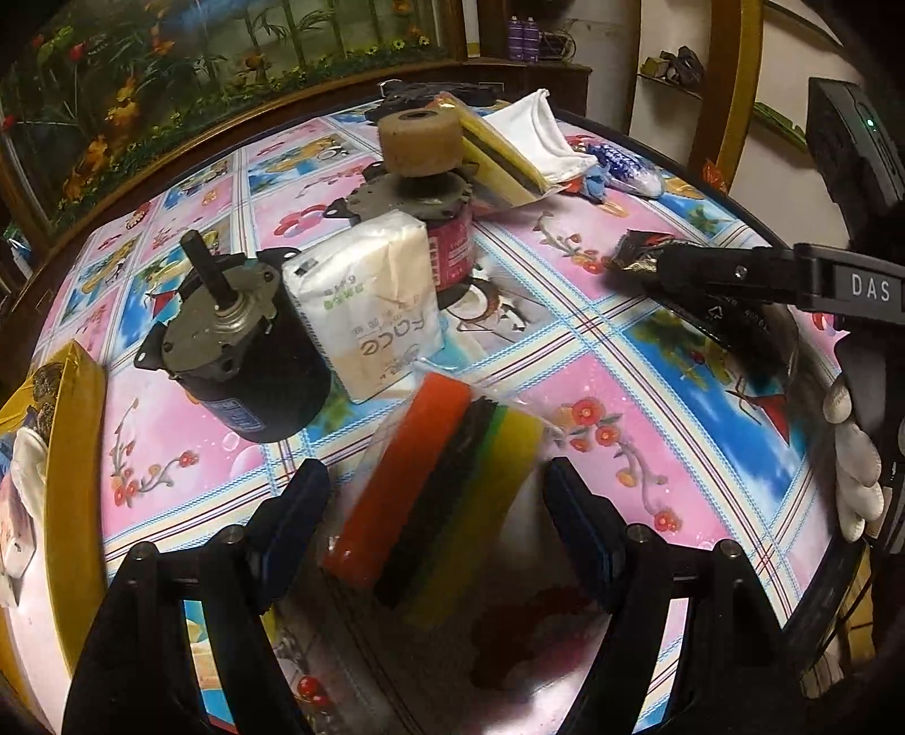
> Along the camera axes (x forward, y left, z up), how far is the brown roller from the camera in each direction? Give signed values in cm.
10.7, 0.6, 8.3
